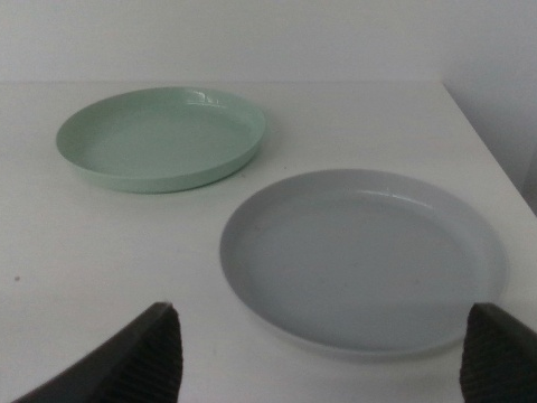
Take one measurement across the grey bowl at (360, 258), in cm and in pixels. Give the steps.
Physical span ≈ 18.5 cm
Edge pixels: (223, 232), (501, 288)
Span in pixels = √((501 − 223)² + (288 − 232)²) = 284 px
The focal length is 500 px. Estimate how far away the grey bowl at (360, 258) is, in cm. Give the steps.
Depth = focal length × physical span / span in pixels = 500 × 18.5 / 284 = 32.6 cm
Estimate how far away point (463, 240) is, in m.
0.36
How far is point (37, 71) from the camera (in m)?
0.59
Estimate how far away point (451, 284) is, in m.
0.33
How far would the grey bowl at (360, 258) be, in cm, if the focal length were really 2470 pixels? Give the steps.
Depth = focal length × physical span / span in pixels = 2470 × 18.5 / 284 = 160.9 cm
